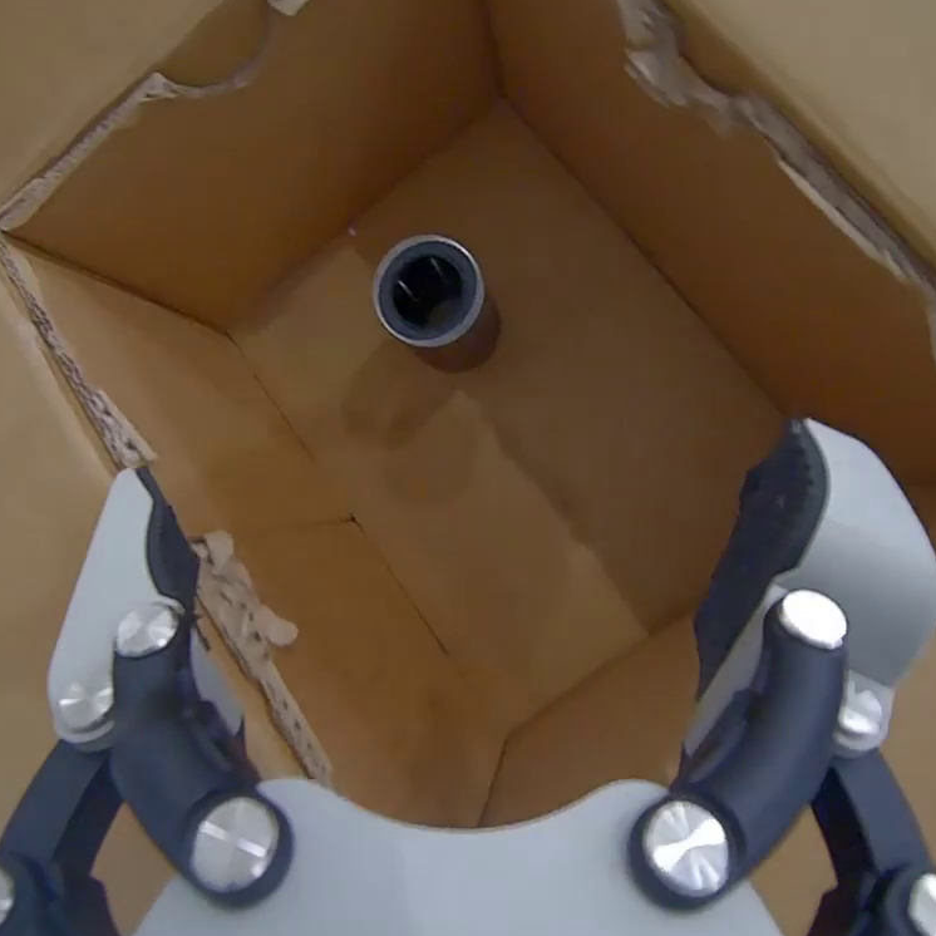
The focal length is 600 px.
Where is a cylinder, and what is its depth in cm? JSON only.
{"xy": [433, 304], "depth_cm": 29.7}
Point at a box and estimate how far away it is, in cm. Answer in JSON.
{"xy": [878, 119], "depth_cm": 15.8}
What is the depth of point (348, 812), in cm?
6.1
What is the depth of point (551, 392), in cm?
32.4
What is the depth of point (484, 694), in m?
0.317
